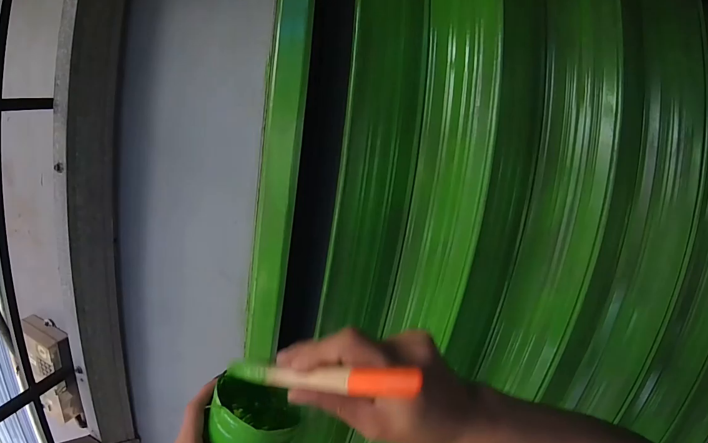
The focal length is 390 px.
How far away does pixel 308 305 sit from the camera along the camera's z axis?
1.551 ft

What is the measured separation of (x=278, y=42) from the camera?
1.186 feet

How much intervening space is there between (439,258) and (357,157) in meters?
0.15

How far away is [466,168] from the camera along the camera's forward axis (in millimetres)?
424

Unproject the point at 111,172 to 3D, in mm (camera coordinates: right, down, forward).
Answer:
(-302, -66, 415)

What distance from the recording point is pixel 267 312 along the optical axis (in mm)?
428

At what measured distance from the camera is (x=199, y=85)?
393 millimetres

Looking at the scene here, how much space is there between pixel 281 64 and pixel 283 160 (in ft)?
0.33

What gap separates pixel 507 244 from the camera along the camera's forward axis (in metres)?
0.47

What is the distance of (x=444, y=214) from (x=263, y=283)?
0.744ft

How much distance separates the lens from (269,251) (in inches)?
16.39

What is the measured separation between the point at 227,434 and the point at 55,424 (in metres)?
0.61

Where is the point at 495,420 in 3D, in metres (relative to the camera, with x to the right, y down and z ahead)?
(0.098, 0.123, 0.213)

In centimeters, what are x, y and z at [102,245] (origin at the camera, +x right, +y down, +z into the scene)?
(-32.0, 3.0, 41.9)

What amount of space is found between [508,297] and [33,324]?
31.99 inches

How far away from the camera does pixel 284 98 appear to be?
37.5 centimetres

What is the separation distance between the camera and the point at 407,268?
0.50 metres

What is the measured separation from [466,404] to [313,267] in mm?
280
